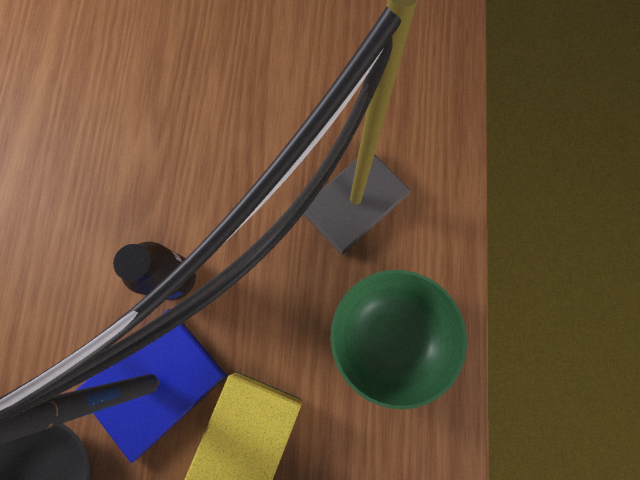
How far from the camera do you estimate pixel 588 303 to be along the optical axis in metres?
1.25

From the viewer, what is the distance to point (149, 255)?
358mm

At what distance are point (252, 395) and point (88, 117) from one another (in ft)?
1.15

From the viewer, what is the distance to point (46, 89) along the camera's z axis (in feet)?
1.64

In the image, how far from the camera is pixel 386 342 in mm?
435

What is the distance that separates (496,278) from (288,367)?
3.232 feet

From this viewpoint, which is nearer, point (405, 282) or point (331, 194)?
point (405, 282)

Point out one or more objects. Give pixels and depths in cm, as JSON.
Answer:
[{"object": "bowl", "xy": [398, 339], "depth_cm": 43.6}]

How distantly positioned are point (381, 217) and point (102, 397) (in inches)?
11.42

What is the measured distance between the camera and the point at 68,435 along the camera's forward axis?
41.2 centimetres

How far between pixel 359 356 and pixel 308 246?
12.1 cm

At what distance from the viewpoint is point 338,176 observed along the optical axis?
18.11 inches

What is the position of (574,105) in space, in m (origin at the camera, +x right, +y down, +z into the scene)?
(0.788, -0.416, 1.372)

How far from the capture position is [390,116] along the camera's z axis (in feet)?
1.61

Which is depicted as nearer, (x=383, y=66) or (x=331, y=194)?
(x=383, y=66)

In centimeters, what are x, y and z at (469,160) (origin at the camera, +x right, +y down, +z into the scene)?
(16.1, -8.6, 47.8)

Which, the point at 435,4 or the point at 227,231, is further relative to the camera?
the point at 435,4

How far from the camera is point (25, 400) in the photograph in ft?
0.70
